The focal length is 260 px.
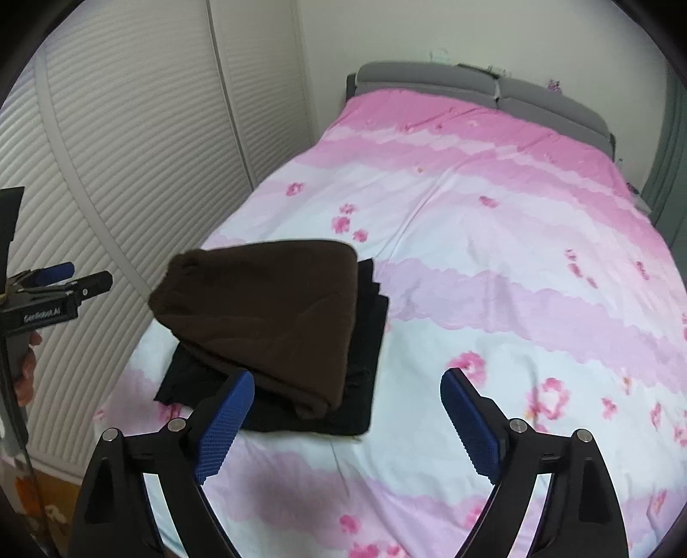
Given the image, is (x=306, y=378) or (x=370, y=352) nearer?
(x=306, y=378)

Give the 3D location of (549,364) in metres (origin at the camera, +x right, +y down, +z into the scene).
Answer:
(0.341, 0.115, 0.338)

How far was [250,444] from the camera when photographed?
0.340 m

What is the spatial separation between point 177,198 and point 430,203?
3.471 ft

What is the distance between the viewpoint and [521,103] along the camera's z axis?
100.9cm

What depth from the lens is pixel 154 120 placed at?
677 millimetres

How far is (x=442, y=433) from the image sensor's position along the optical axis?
30.9cm

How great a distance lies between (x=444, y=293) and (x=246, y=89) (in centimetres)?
151.0

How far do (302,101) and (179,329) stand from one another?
204.0 cm

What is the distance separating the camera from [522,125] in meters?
0.876

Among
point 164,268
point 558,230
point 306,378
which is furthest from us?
point 164,268

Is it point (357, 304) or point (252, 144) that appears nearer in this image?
point (357, 304)

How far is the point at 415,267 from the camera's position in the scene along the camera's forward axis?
0.493 m

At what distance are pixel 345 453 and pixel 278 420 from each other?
0.125m

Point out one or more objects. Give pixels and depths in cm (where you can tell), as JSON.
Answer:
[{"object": "closet doors", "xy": [129, 128]}, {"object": "pants", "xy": [266, 313], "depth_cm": 27.9}, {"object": "bedspread", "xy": [494, 266], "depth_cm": 45.8}]

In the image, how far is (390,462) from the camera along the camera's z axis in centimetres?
31.0

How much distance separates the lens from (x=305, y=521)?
0.264 meters

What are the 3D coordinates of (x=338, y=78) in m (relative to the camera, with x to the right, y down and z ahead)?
(-0.065, -1.628, 1.491)
